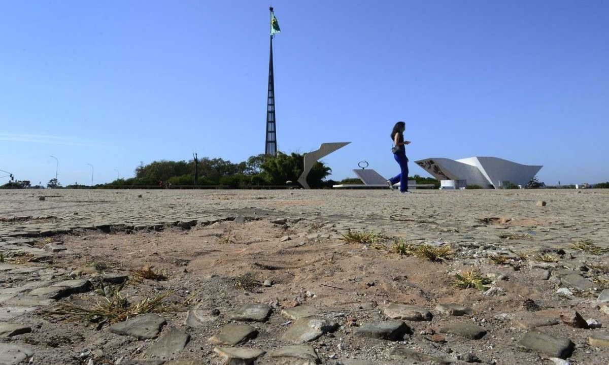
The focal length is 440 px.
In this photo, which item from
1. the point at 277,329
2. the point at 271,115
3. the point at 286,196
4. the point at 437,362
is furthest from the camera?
the point at 271,115

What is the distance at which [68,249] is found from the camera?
4.17 meters

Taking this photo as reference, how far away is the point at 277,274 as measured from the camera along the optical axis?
126 inches

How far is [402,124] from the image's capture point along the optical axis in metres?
12.6

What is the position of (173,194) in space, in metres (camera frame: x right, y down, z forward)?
(-5.36, 0.48, 18.19)

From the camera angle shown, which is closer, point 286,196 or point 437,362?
point 437,362

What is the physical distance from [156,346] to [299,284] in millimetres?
1161

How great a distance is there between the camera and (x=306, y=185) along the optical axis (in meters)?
37.6

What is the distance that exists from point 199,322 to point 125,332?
350 millimetres

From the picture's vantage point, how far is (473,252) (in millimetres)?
3492

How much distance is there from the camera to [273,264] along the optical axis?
351 cm

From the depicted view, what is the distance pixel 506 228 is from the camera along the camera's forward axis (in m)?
5.10

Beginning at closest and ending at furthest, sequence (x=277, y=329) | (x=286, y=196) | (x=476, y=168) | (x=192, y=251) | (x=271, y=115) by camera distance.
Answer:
1. (x=277, y=329)
2. (x=192, y=251)
3. (x=286, y=196)
4. (x=476, y=168)
5. (x=271, y=115)

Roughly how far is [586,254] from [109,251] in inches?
160

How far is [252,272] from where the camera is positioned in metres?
3.21

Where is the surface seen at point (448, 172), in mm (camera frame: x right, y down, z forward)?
(15973, -1067, 49062)

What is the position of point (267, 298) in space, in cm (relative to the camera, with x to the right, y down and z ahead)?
(-22, 70, 267)

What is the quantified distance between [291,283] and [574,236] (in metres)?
3.00

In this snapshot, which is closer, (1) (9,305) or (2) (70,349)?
(2) (70,349)

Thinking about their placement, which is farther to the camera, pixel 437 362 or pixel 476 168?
pixel 476 168

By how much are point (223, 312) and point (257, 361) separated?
2.20 feet

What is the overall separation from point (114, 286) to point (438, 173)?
49.4 m

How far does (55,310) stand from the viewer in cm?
237
